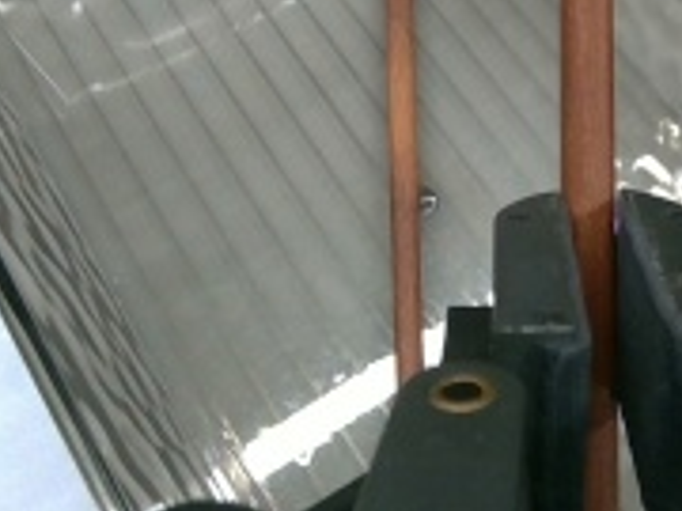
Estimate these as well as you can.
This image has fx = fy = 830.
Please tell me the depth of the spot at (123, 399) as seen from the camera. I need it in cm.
15.9 cm
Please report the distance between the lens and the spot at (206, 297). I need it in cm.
20.9 cm
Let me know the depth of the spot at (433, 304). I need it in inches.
7.8 in
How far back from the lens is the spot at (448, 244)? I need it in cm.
20.5 cm
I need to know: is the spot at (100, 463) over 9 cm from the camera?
yep
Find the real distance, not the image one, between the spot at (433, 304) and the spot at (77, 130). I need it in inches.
4.1 in
